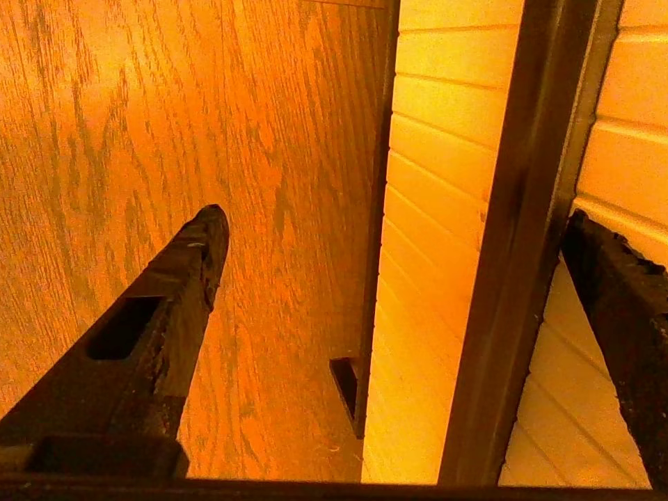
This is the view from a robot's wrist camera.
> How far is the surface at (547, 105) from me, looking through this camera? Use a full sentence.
The camera sees the surface at (547, 105) at a depth of 122 mm.
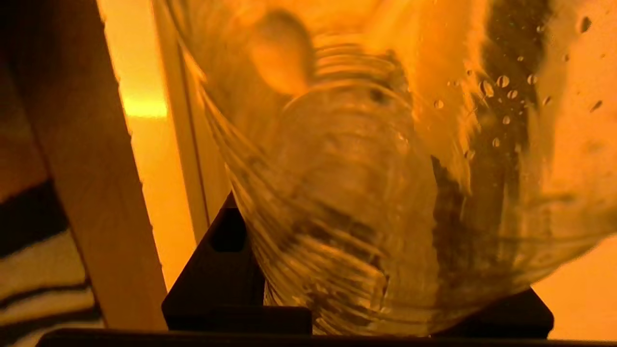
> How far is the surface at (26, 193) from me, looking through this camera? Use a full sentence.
The camera sees the surface at (26, 193) at a depth of 464 mm.
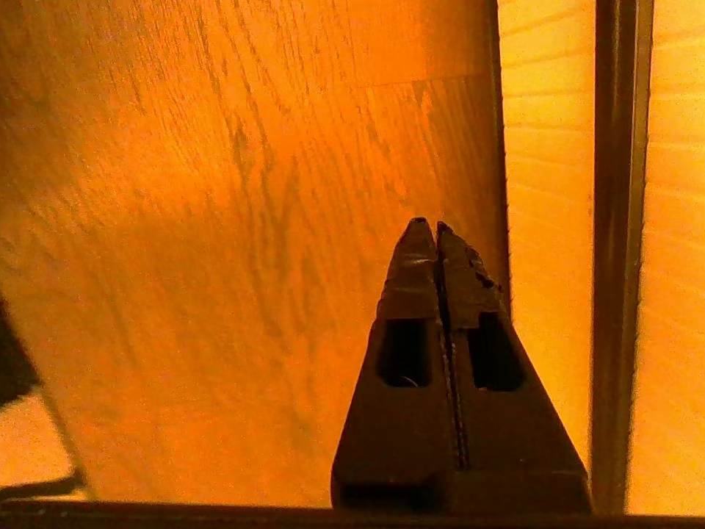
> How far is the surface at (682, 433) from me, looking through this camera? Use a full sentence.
The camera sees the surface at (682, 433) at a depth of 230 mm.
